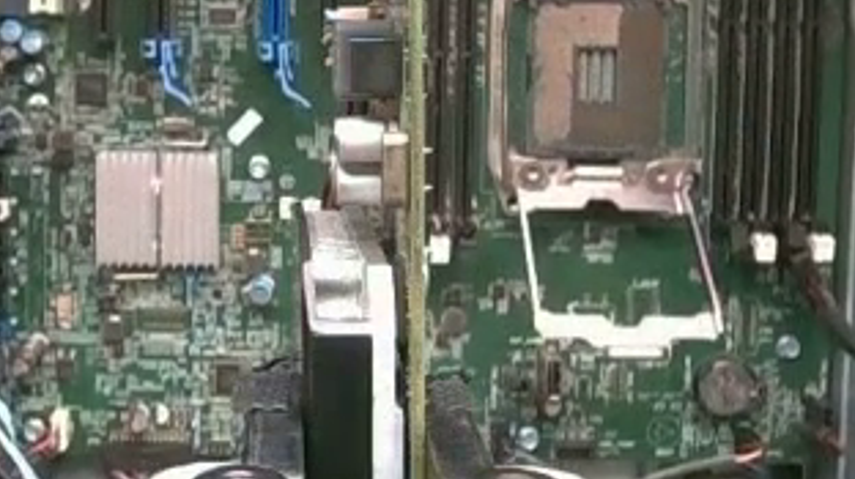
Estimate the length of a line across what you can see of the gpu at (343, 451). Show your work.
Real span: about 1.1 cm
Endpoints: (305, 451), (404, 451)
Apparent span = 404 - 305 = 99 px
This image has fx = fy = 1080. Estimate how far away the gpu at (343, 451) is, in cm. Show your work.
Depth = focal length * real span / apparent span = 1080 * 1.1 / 99 = 12.0 cm
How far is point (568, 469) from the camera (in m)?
0.398
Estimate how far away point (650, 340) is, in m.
0.342
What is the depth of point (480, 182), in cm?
39.2
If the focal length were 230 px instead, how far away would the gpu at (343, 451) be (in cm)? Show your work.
Depth = focal length * real span / apparent span = 230 * 1.1 / 99 = 2.6 cm
